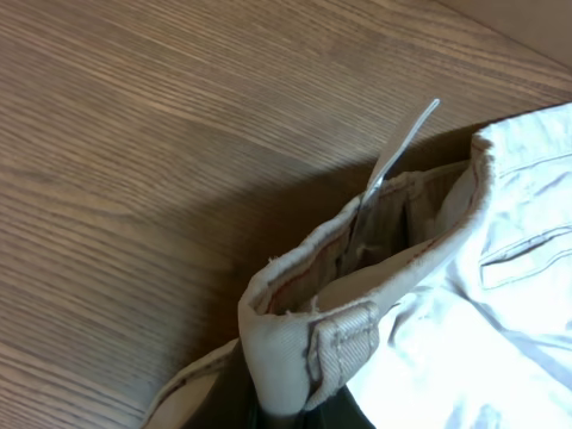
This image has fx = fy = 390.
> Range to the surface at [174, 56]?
0.291 meters.
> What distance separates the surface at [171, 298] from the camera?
0.285 meters.
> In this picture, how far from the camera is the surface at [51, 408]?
0.275 meters.
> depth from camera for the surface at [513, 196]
0.297 meters.
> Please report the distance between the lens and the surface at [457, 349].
0.291 meters.
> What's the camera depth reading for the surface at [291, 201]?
0.295 meters.
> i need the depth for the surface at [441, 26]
0.309 meters.
